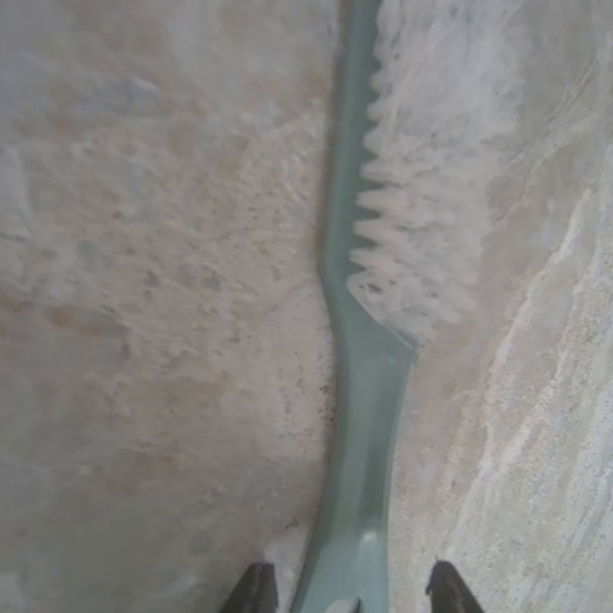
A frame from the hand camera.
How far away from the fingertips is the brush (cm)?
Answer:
10.9
